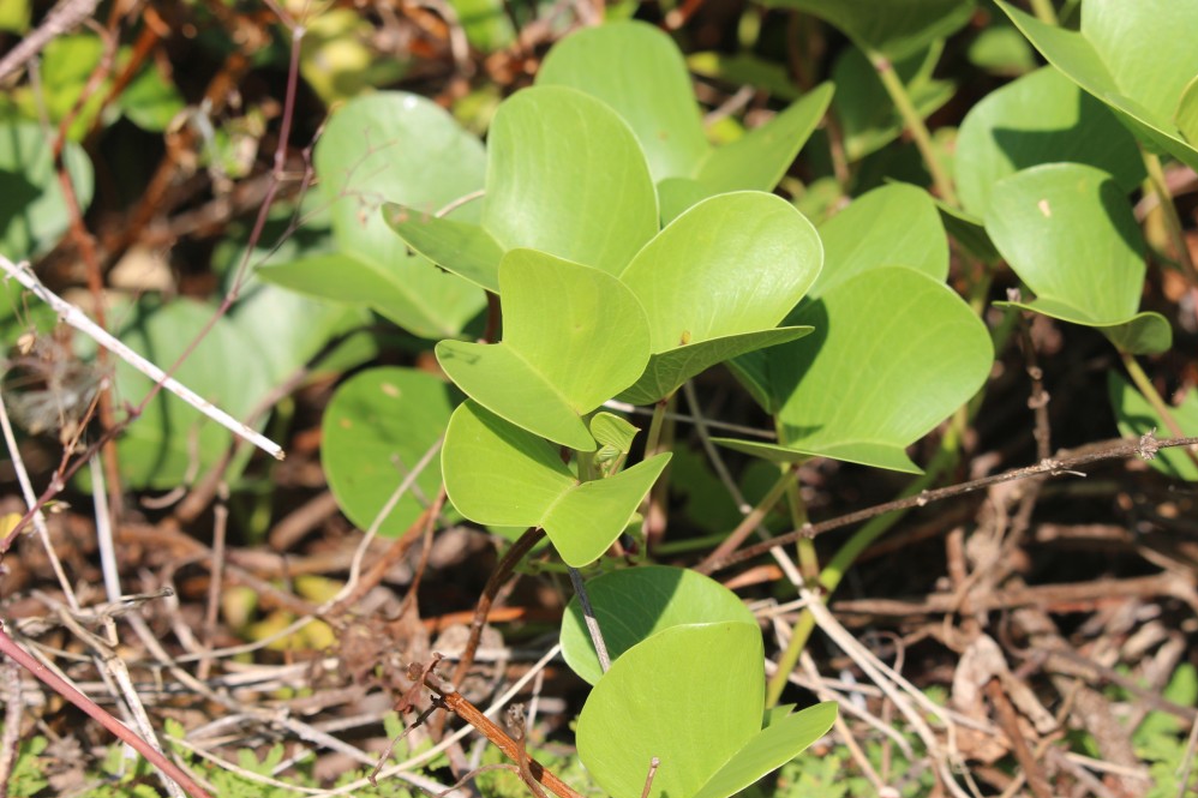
The thin dry stick at (984,484) from the heart-shaped leaf at (672,115), distance, in mm? Roughly is fine.
It's about 194mm.
I'm wondering whether the heart-shaped leaf at (672,115) is less wide than 51mm. Reply YES or NO.
NO
From this photo, how wide is the green leaf at (547,190), in mm? Roughly is fine.
I'd estimate 71mm.
Camera-to-heart-shaped leaf at (672,115) range, in mm? Roughly is fine.
Roughly 583mm from the viewpoint.
I need to know which of the thin dry stick at (984,484) and the green stem at (915,129) is farther from the camera.
That's the green stem.
